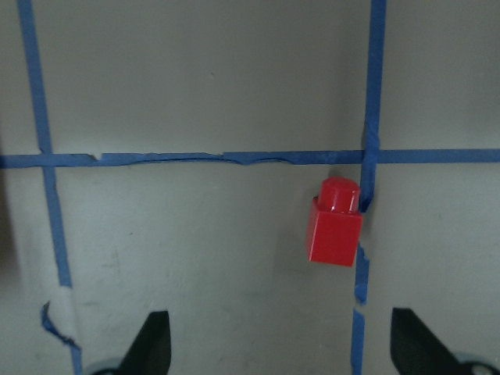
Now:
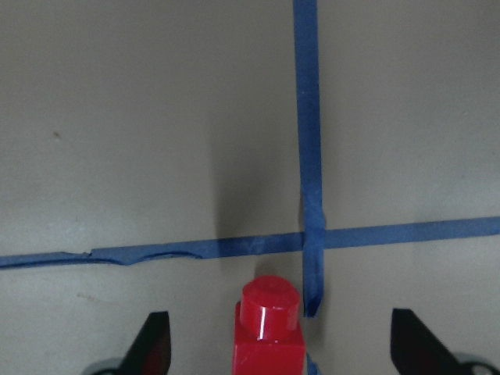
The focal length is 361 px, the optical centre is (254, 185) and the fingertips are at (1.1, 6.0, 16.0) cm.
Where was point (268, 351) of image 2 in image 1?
[338, 218]
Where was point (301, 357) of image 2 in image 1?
[358, 226]
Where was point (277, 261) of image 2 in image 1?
[344, 170]
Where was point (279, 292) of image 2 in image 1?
[346, 184]
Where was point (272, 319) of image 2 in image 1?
[341, 198]
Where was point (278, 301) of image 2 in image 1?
[347, 186]
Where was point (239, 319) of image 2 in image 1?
[317, 202]
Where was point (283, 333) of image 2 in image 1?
[347, 209]
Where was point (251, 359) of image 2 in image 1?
[326, 222]
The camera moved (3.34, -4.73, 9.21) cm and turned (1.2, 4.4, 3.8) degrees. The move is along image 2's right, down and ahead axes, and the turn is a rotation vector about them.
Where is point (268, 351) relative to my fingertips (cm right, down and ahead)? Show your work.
In image 1: (338, 218)
Lens distortion: small
Without the rotation = (338, 218) rotated by (-1.2, -4.4, -3.8) degrees = (312, 220)
Shift in y = 220 - 351 = -131 px
Pixels from centre = 220 - 185 = 35 px
Depth = (focal length × move down - pixels from centre × move ahead) / shift = (361 × (-4.73) - 35 × 9.21) / (-131) = (-1707.53 - 322.35) / (-131) = -2029.88 / (-131) = 15.5 cm
Right of the camera = (x - centre x) × depth / focal length = (268 - 254) × 15.5 / 361 = 0.6 cm
Down from the camera = (y - centre y) × depth / focal length = (351 - 185) × 15.5 / 361 = 7.1 cm
Offset = (right, down, depth) - fingertips = (0.6, 7.1, 15.5) - (1.1, 6.0, 16.0) = (-0.5, 1.1, -0.5) cm
Between the fingers? maybe
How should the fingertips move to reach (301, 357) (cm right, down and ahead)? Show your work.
In image 1: (358, 226)
Lens distortion: small
Without the rotation = (358, 226) rotated by (-1.2, -4.4, -3.8) degrees = (331, 227)
Shift in y = 227 - 357 = -130 px
Pixels from centre = 227 - 185 = 42 px
Depth = (focal length × move down - pixels from centre × move ahead) / shift = (361 × (-4.73) - 42 × 9.21) / (-130) = (-1707.53 - 386.82) / (-130) = -2094.35 / (-130) = 16.1 cm
Right of the camera = (x - centre x) × depth / focal length = (301 - 254) × 16.1 / 361 = 2.1 cm
Down from the camera = (y - centre y) × depth / focal length = (357 - 185) × 16.1 / 361 = 7.7 cm
Offset = (right, down, depth) - fingertips = (2.1, 7.7, 16.1) - (1.1, 6.0, 16.0) = (1.0, 1.7, 0.1) cm
Between the fingers? maybe
